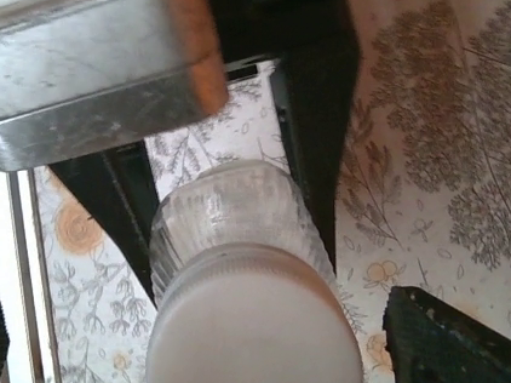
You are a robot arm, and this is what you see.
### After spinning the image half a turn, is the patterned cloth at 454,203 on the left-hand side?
yes

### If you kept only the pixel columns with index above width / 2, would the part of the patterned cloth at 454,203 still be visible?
yes

